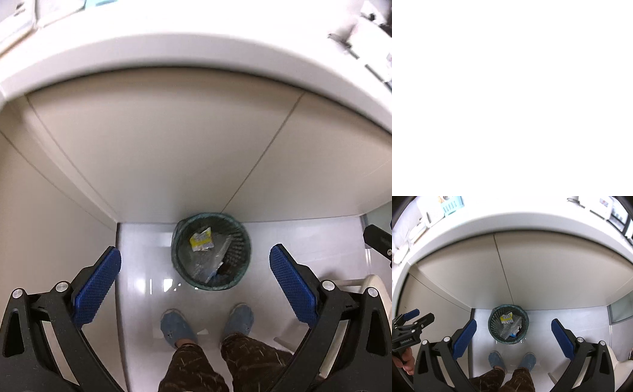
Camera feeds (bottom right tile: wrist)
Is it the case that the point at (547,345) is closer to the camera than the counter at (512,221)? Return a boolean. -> False
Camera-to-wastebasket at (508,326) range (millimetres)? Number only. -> 717
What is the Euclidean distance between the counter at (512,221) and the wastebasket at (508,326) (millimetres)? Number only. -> 704
